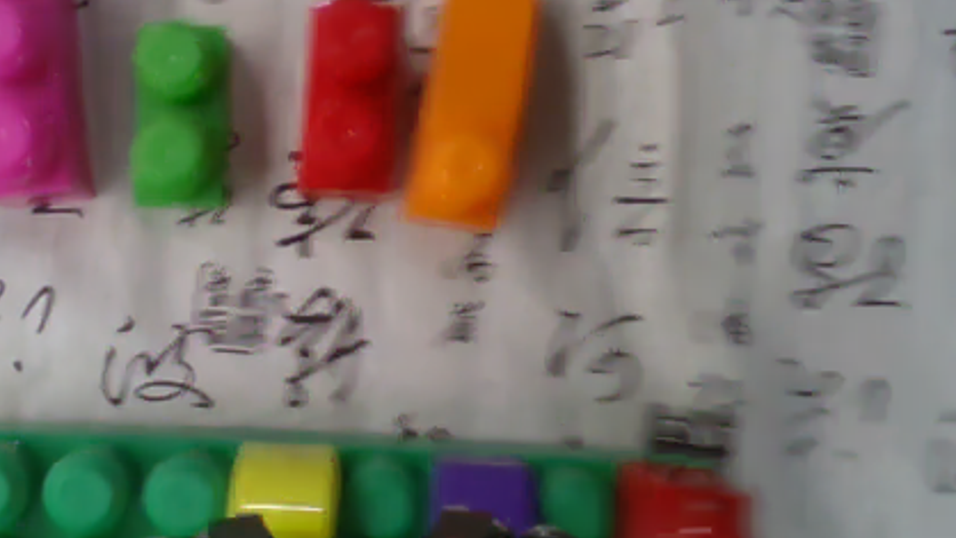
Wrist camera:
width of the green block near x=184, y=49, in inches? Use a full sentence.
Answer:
To grasp the green block near x=184, y=49, the gripper must open about 1.3 inches.
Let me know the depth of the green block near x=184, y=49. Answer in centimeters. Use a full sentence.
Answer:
In this image, the depth of the green block near x=184, y=49 is roughly 33.6 centimeters.
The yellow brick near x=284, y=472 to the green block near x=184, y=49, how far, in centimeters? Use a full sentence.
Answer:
The distance from the yellow brick near x=284, y=472 to the green block near x=184, y=49 is 14.0 centimeters.
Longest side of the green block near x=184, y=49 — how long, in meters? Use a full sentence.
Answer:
The physical length of the green block near x=184, y=49 comes to roughly 0.060 meters.
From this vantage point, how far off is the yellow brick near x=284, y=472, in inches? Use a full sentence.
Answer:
The depth of the yellow brick near x=284, y=472 is 12.8 inches.
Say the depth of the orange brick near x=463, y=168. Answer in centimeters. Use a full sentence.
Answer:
The orange brick near x=463, y=168 sits 32.2 centimeters from the camera.
